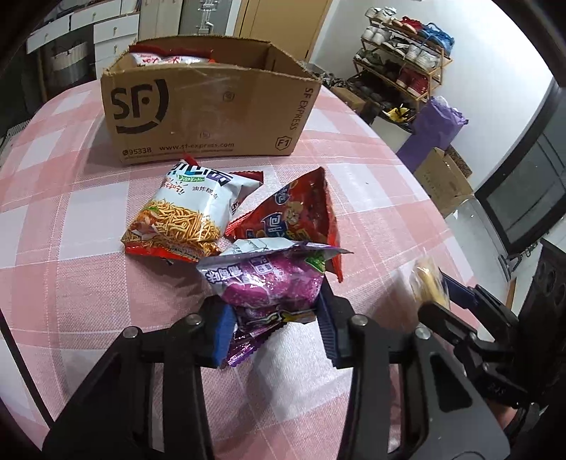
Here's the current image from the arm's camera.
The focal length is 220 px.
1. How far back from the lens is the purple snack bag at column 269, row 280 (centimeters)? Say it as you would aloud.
ten centimetres
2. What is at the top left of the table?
It is an open brown cardboard box.
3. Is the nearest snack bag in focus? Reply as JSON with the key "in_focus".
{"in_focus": true}
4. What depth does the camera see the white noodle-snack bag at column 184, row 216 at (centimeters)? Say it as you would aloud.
fifteen centimetres
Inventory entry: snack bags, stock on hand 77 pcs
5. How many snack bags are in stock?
77 pcs
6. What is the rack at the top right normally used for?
It is used for storing shoes.
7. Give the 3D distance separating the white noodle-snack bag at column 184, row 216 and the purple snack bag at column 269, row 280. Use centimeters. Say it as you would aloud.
eight centimetres
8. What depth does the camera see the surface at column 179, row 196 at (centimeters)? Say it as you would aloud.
fifteen centimetres
